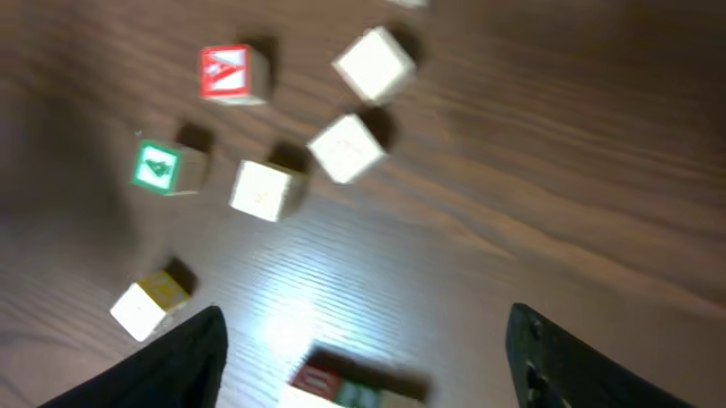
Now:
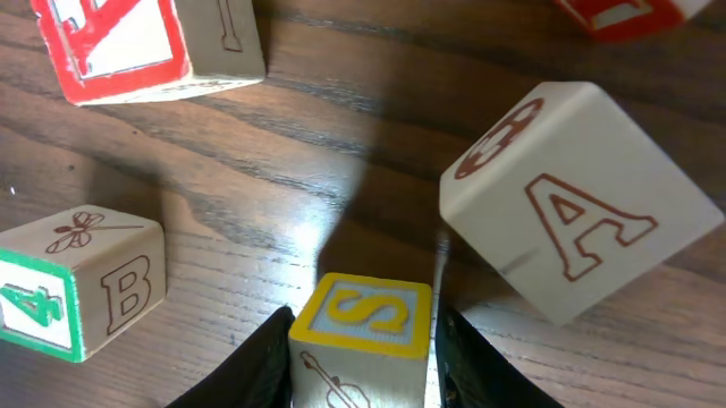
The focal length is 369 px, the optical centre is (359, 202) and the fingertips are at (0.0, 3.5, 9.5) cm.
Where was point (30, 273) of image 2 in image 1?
[162, 154]
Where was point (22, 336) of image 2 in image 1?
[146, 182]
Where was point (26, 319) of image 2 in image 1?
[151, 174]
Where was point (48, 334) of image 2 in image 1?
[158, 181]
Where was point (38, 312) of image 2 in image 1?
[158, 170]
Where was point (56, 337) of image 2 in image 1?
[161, 183]
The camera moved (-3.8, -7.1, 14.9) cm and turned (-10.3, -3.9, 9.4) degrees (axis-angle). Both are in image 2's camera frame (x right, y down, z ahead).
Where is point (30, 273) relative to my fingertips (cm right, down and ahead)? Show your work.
Same point in image 1: (162, 154)
Lens distortion: small
With the camera's turn undone = (162, 154) rotated by (10.3, 3.9, -9.4) degrees = (177, 119)
Parallax in y = 119 − 273 = -154 px
Pixels from centre = 119 − 202 = -83 px
Depth = (focal length × move down − pixels from centre × move ahead) / parallax = (369 × (-7.1) − (-83) × 14.9) / (-154) = (-2619.9 − (-1236.7)) / (-154) = -1383.2 / (-154) = 9.0 cm
Right of the camera = (x − centre x) × depth / focal length = (30 − 359) × 9.0 / 369 = -8.0 cm
Down from the camera = (y − centre y) × depth / focal length = (273 − 202) × 9.0 / 369 = 1.7 cm
Offset = (right, down, depth) − fingertips = (-8.0, 1.7, 9.0) − (0.0, 3.5, 9.5) = (-8.0, -1.8, -0.5) cm
Would closing now pinch that exact spot? no
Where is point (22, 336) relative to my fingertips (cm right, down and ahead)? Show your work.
Same point in image 1: (146, 182)
Lens distortion: small
With the camera's turn undone = (146, 182) rotated by (10.3, 3.9, -9.4) degrees = (169, 149)
Parallax in y = 149 − 336 = -187 px
Pixels from centre = 149 − 202 = -53 px
Depth = (focal length × move down − pixels from centre × move ahead) / parallax = (369 × (-7.1) − (-53) × 14.9) / (-187) = (-2619.9 − (-789.7)) / (-187) = -1830.2 / (-187) = 9.8 cm
Right of the camera ≈ -9.1 cm
Down from the camera ≈ 3.6 cm
Offset = (right, down, depth) − fingertips = (-9.1, 3.6, 9.8) − (0.0, 3.5, 9.5) = (-9.1, 0.1, 0.3) cm
Would closing now pinch that exact spot? no
